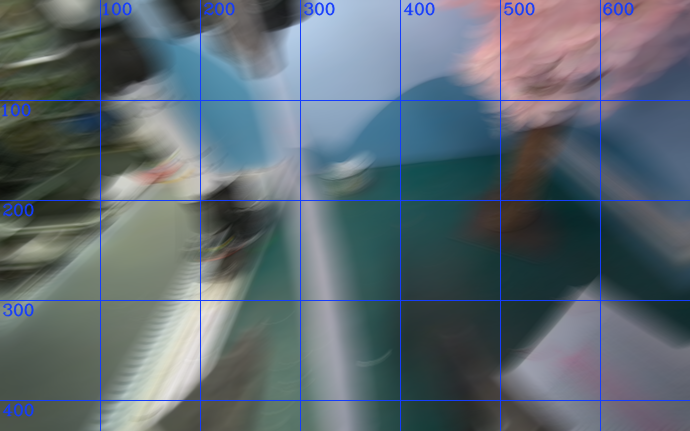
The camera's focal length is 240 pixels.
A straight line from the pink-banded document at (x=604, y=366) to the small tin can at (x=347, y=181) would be 520 mm long.
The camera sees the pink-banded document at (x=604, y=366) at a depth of 311 mm.
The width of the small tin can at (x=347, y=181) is 74 mm.
